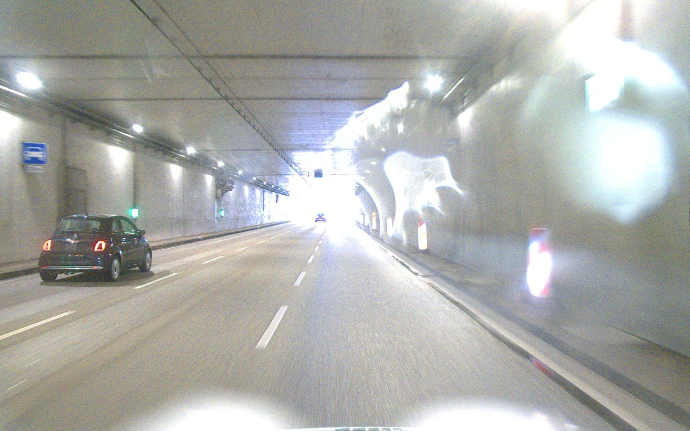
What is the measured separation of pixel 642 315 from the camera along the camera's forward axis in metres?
6.86

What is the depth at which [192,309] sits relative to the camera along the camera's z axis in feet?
31.0

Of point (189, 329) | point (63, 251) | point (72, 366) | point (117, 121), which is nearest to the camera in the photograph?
point (72, 366)

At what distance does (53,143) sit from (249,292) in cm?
1053

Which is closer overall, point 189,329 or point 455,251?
point 189,329

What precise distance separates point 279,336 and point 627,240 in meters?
4.53

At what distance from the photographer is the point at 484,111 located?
14100 mm

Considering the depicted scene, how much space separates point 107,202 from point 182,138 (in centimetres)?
668

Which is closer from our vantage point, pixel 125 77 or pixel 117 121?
pixel 125 77

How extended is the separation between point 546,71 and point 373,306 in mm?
4851

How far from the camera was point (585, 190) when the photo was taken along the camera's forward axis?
8385mm

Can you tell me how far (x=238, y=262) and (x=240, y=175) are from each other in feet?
112

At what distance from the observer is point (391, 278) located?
46.9 feet

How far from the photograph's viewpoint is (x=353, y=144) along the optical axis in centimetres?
3191

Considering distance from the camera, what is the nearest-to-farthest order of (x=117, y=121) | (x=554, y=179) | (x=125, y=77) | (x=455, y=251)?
(x=554, y=179), (x=125, y=77), (x=455, y=251), (x=117, y=121)

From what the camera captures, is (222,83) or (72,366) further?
(222,83)

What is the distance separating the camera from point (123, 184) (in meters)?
24.3

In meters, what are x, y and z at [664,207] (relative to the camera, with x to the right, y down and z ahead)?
(3.45, -0.05, 6.38)

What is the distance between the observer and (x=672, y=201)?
6231 millimetres

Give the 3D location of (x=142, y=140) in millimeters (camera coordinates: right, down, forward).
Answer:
(-9583, -3123, 26661)

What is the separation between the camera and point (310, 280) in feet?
46.6

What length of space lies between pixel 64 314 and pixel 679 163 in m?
8.69

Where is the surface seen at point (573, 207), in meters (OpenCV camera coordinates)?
(3.39, -0.07, 8.82)
